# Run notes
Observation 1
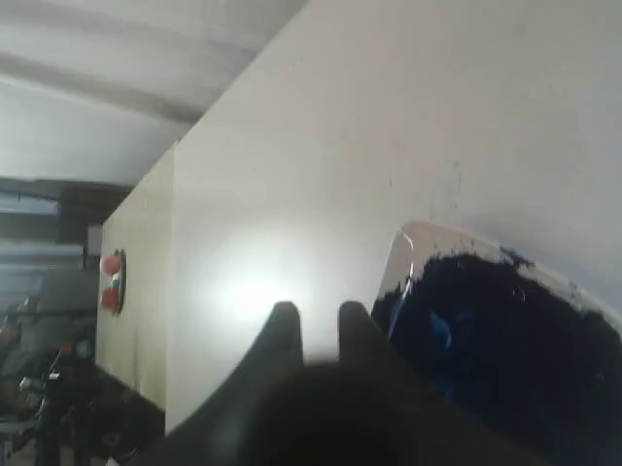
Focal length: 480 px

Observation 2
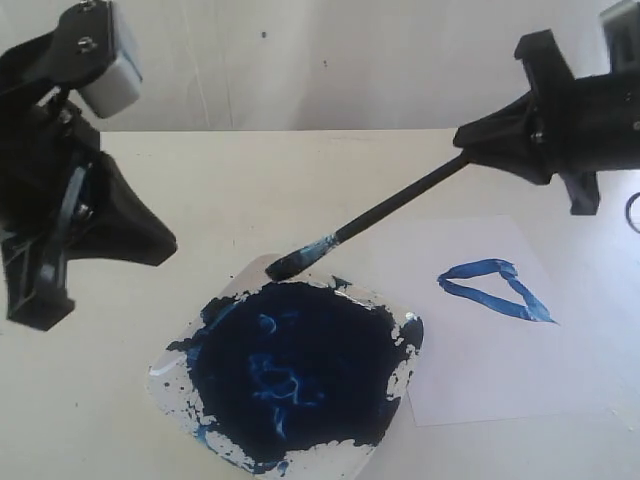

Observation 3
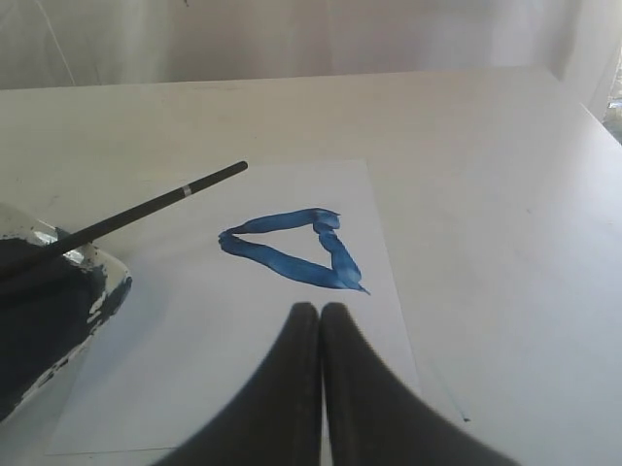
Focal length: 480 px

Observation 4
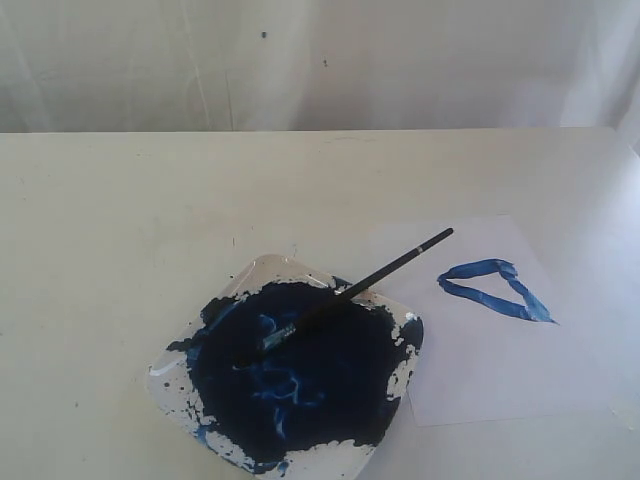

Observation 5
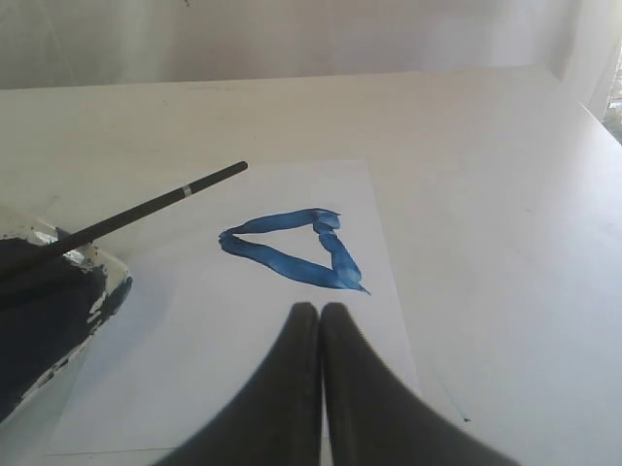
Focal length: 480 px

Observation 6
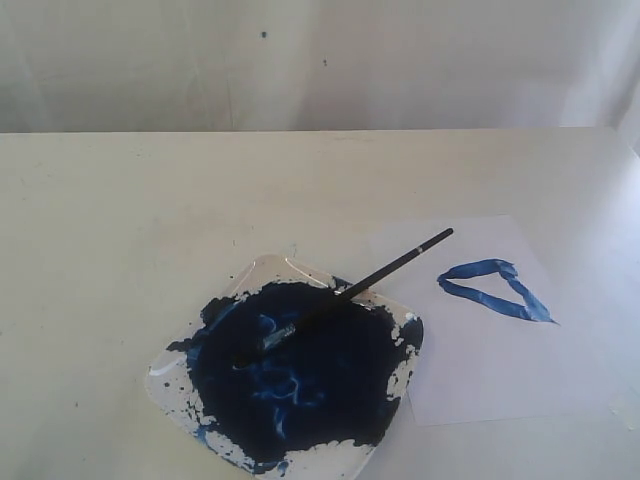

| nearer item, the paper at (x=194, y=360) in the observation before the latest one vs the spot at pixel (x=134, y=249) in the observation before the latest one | The paper at (x=194, y=360) in the observation before the latest one. |
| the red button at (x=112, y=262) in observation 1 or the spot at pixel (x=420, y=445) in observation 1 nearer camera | The spot at pixel (x=420, y=445) in observation 1. |
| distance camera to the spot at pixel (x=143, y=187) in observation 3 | 0.5 meters. |
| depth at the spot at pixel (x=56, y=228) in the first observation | 3.0 meters. |
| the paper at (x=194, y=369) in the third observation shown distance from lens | 0.3 meters. |
